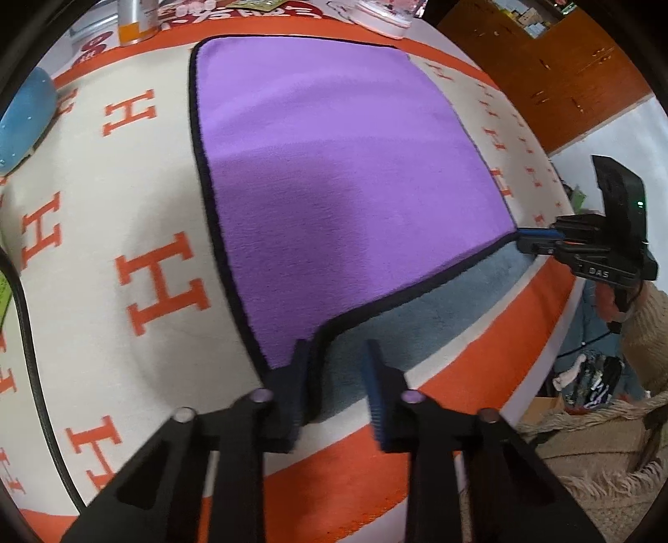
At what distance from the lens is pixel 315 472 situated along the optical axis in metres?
0.118

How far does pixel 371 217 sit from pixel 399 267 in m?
0.037

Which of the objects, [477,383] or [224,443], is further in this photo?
[477,383]

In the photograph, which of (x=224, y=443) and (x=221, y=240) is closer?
(x=224, y=443)

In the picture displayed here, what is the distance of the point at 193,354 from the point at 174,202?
3.36 inches

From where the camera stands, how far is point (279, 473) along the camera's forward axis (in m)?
0.112

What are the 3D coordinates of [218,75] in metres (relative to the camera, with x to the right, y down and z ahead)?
(-0.094, -0.170, 0.143)

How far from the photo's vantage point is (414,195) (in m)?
0.180

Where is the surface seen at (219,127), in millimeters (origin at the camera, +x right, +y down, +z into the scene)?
(-74, -103, 135)

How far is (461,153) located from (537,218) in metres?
0.178

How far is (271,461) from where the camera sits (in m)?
0.112

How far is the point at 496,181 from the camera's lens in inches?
9.57

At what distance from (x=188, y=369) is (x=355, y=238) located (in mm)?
119

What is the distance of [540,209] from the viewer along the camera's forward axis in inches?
11.62

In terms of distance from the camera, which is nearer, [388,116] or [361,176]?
[361,176]

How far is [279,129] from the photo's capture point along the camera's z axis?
5.92 inches

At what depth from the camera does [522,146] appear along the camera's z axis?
34.4 cm

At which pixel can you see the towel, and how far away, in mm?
(334,166), 159 mm
